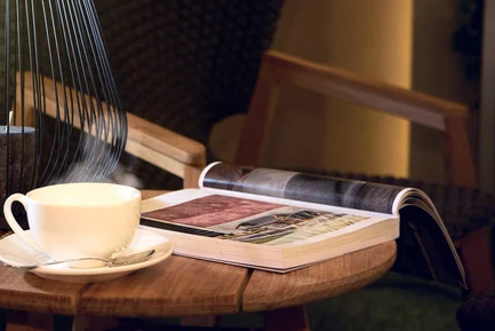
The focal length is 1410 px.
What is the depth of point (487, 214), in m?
1.849
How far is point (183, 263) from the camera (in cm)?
124.2
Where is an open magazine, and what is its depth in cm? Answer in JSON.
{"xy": [301, 220], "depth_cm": 130.9}
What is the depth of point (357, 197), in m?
1.358
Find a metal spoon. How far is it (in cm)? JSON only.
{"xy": [108, 261], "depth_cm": 120.0}
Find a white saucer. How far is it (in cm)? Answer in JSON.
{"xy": [93, 274], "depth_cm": 117.3}
